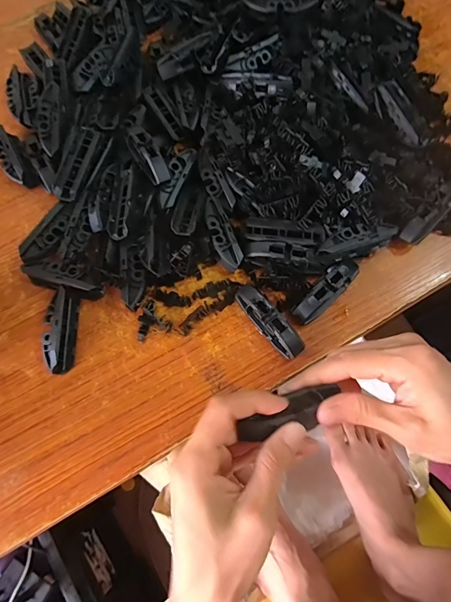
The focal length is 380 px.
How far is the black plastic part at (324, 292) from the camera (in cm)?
32.3
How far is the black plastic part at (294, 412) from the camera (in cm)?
23.1
